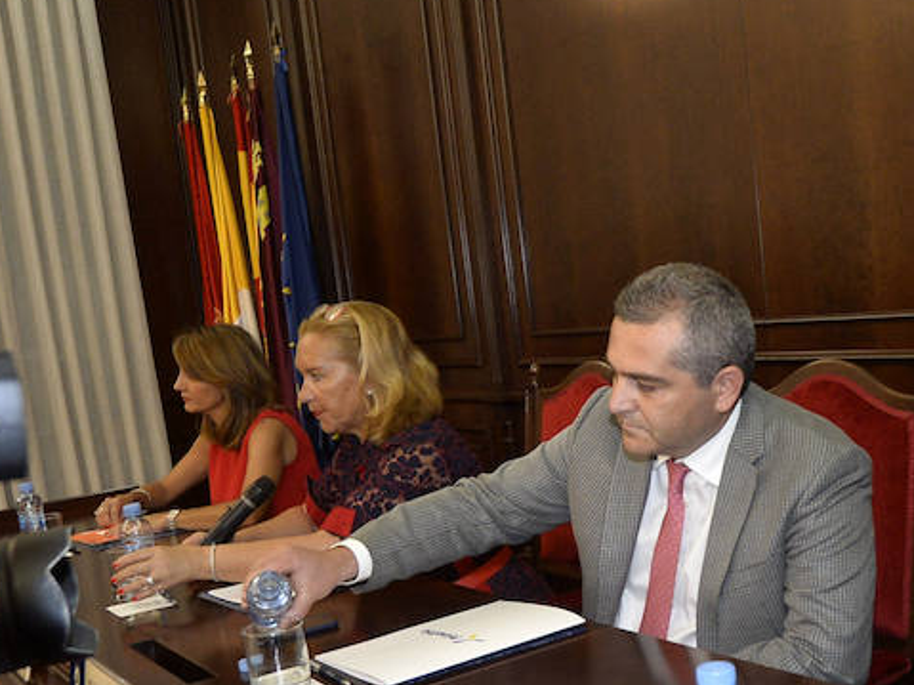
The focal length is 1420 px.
the paper document located at (451, 643) longest dimension (m)	0.30
the paper document located at (451, 643) distance to camera (m)	1.63
